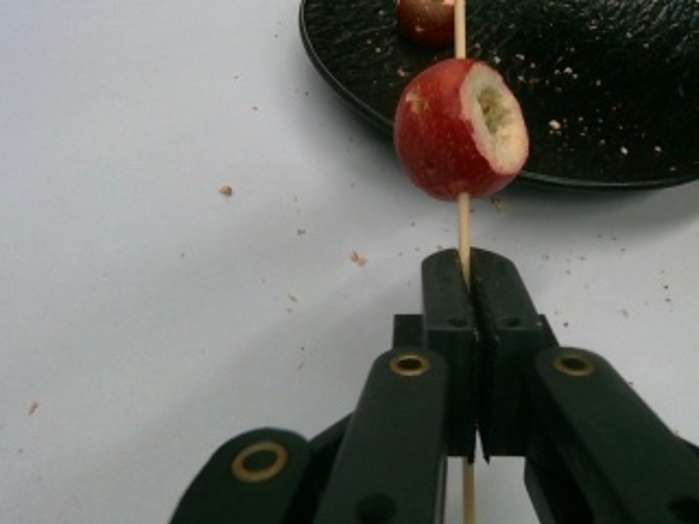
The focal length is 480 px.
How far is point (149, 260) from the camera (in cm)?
14.7
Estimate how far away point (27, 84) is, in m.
0.19
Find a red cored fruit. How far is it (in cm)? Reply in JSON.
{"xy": [461, 134], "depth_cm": 8.2}
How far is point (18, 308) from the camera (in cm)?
13.4
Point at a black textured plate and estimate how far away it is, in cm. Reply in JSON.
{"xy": [632, 73], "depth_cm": 22.5}
